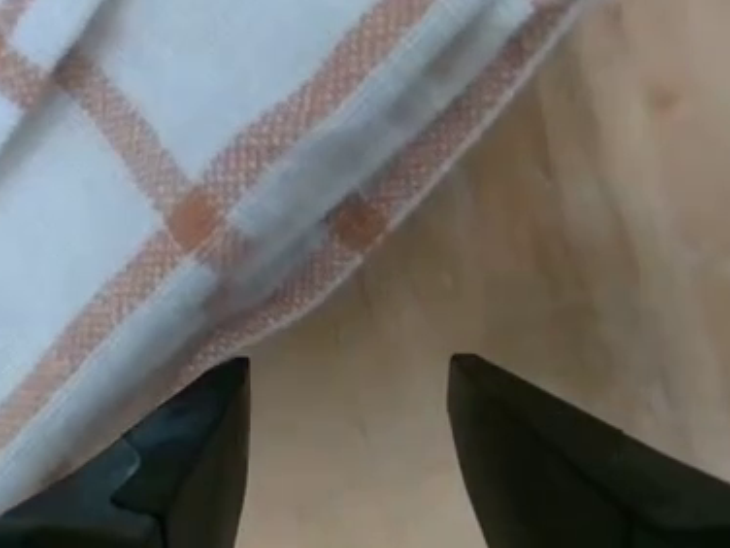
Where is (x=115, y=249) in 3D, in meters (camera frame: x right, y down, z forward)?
(-0.044, -0.004, 0.106)

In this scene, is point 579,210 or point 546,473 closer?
point 546,473

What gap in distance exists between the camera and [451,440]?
0.123 m

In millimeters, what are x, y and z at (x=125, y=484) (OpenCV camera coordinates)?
(-24, 21, 59)

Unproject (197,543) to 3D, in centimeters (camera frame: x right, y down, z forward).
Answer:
(-1.8, 2.9, 6.5)

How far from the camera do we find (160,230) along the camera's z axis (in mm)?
105

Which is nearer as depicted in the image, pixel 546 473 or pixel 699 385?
pixel 546 473

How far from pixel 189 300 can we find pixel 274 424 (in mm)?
36

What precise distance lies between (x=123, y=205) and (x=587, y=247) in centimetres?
8.0

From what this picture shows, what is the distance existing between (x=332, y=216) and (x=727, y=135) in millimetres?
64

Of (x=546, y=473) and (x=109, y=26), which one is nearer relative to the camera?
(x=546, y=473)

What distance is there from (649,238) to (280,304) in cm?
6.4

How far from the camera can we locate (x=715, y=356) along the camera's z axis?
0.371ft

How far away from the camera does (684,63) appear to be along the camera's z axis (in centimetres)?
10.5

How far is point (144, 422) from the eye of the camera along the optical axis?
0.243ft

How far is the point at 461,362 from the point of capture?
0.104 metres

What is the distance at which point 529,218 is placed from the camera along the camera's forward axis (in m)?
0.113

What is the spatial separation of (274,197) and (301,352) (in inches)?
1.42

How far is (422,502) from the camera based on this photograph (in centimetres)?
12.6

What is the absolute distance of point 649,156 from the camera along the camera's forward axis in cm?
10.8
